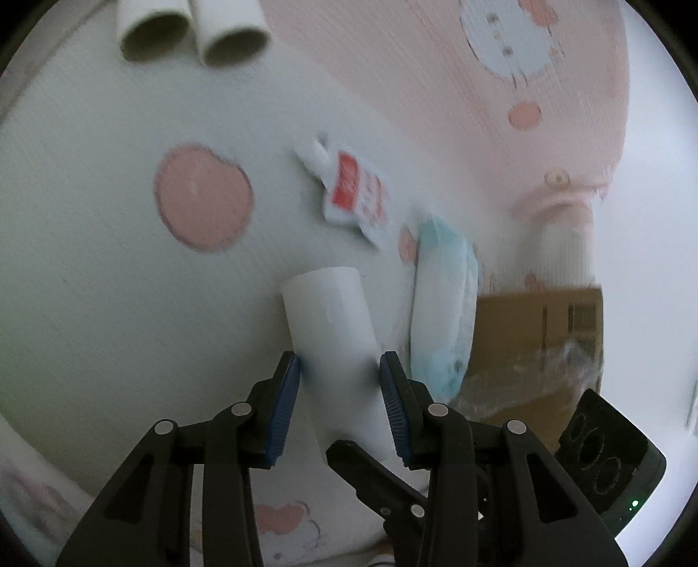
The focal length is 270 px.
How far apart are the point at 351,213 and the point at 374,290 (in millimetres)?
63

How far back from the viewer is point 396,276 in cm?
23.0

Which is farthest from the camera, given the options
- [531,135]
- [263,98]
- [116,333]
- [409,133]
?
[531,135]

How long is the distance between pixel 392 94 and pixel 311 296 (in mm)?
243

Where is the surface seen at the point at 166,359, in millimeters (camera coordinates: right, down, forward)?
(-82, 33, 103)

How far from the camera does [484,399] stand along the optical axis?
0.797 feet

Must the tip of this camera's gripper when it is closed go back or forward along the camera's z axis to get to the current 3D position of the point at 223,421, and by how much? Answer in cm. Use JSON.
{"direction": "back", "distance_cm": 6.0}

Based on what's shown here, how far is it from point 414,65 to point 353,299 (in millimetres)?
274

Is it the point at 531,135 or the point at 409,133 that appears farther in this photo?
the point at 531,135

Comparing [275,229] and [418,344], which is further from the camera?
[418,344]

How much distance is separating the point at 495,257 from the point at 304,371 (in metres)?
0.46

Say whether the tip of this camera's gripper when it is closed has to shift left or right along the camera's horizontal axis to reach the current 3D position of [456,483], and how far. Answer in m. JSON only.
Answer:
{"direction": "right", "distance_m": 0.028}

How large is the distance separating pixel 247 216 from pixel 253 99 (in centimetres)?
8.0

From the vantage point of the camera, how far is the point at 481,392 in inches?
9.74

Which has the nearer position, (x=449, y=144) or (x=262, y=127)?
(x=262, y=127)

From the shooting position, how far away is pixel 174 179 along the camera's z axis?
10.5 cm

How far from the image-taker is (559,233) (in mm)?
400

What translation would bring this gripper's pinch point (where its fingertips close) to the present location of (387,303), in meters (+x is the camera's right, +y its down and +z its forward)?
(0.037, -0.023, 0.090)

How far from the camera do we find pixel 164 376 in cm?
10.1

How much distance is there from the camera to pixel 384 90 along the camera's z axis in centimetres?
21.7

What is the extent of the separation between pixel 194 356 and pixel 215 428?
0.06m

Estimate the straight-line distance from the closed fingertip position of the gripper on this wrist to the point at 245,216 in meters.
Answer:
0.09

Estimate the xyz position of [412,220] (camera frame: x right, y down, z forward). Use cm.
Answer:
(7.0, -6.8, 25.3)

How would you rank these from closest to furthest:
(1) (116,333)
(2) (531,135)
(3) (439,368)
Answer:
1. (1) (116,333)
2. (3) (439,368)
3. (2) (531,135)

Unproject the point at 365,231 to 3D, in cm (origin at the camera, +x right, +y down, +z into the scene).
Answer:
(1.7, -4.3, 19.7)

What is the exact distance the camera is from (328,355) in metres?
0.12

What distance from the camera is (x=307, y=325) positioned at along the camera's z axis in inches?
4.74
